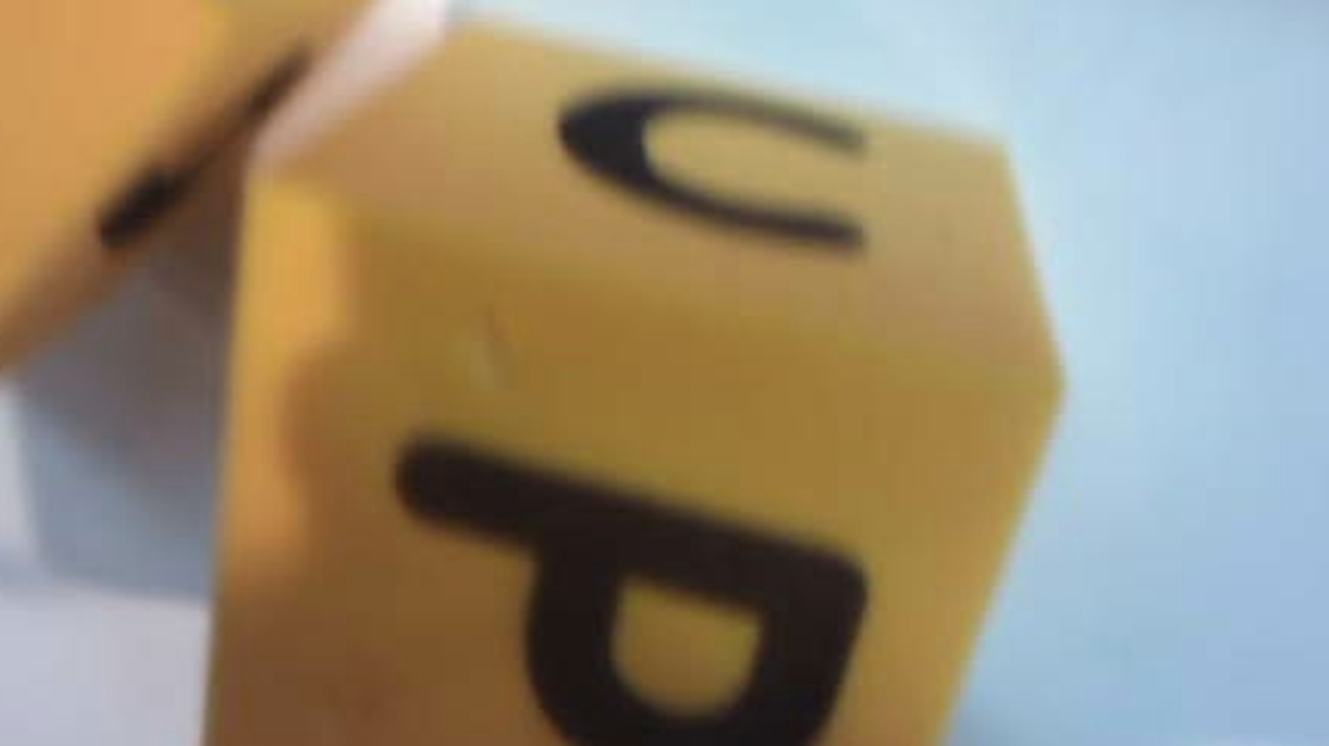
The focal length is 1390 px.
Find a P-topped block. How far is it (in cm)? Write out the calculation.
Location: (643, 376)
Endpoints: (235, 365), (987, 592)
Span in the image = √((987 - 235)² + (592 - 365)²) = 786 px
Actual span ≈ 5.1 cm
Depth = focal length × actual span / span in the image = 1390 × 5.1 / 786 = 9.0 cm
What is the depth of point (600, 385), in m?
0.089
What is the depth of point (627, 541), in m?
0.092
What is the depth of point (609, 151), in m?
0.106
